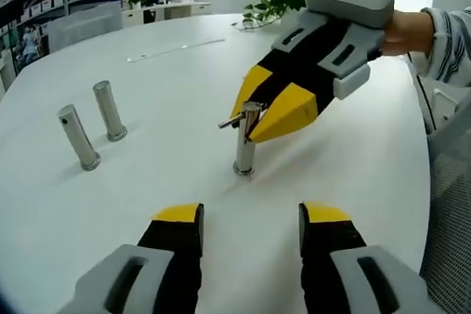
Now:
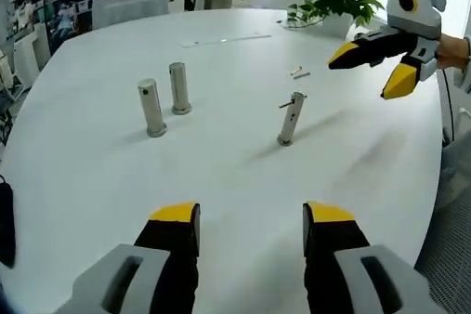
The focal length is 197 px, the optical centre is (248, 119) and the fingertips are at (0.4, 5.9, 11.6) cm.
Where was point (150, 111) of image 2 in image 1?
[77, 141]
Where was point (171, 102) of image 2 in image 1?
[104, 128]
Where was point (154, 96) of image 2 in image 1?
[76, 124]
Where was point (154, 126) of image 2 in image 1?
[85, 158]
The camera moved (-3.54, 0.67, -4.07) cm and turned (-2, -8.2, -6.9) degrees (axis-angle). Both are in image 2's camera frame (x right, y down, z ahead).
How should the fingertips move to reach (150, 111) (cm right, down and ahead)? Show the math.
Match in image 1: (77, 141)
Lens distortion: too large to triangulate
Estimated depth ≈ 19.1 cm
Right of the camera ≈ -10.3 cm
Down from the camera ≈ -0.9 cm
Offset = (right, down, depth) - fingertips = (-10.3, -0.9, 19.1) - (0.4, 5.9, 11.6) = (-10.7, -6.8, 7.5) cm
Would the fingertips close on that exact spot? no
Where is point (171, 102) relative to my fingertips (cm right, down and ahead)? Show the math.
Match in image 1: (104, 128)
Lens distortion: too large to triangulate
Estimated depth ≈ 26.3 cm
Right of the camera ≈ -10.9 cm
Down from the camera ≈ -2.4 cm
Offset = (right, down, depth) - fingertips = (-10.9, -2.4, 26.3) - (0.4, 5.9, 11.6) = (-11.3, -8.3, 14.7) cm
Would the fingertips close on that exact spot? no
